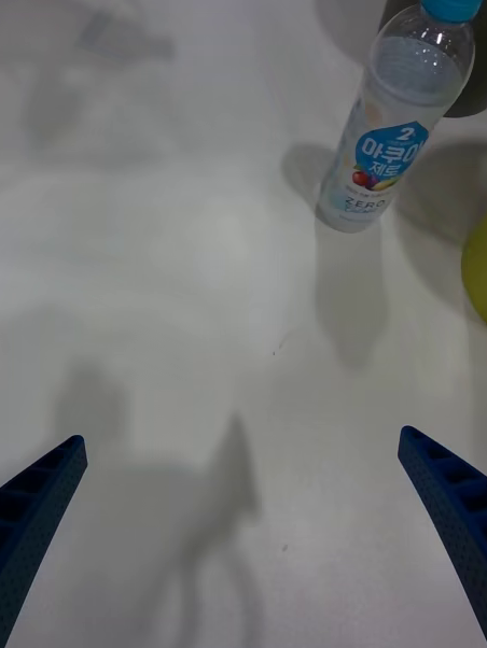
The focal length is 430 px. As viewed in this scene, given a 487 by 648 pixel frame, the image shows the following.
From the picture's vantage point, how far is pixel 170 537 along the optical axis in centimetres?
29.0

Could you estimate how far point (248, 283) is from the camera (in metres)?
0.37

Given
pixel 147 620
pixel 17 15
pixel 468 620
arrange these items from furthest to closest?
1. pixel 17 15
2. pixel 468 620
3. pixel 147 620

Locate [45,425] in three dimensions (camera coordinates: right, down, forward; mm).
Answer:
(-145, 75, 307)

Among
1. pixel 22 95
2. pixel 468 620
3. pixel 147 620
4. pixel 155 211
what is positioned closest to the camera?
pixel 147 620

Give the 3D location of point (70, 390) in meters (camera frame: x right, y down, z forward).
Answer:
(-0.131, 0.050, 0.318)

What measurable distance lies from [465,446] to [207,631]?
237 mm

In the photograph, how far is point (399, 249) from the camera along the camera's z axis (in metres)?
0.40

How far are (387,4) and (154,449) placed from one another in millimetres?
490

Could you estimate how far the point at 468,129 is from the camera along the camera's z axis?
46.7 centimetres

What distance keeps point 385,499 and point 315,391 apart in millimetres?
96

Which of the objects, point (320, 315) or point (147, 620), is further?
point (320, 315)

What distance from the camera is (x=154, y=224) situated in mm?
378

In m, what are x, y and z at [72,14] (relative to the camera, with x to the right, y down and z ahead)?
(-0.188, -0.341, 0.459)

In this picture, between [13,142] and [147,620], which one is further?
[13,142]

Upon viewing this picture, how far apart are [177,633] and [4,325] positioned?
254mm

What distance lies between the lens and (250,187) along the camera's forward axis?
0.41m

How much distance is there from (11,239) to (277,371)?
0.25 m

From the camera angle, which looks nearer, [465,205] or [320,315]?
[320,315]

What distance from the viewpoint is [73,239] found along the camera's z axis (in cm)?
36.3

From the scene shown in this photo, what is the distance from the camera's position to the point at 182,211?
38.6cm

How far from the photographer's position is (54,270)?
351mm

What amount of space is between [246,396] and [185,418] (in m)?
0.05
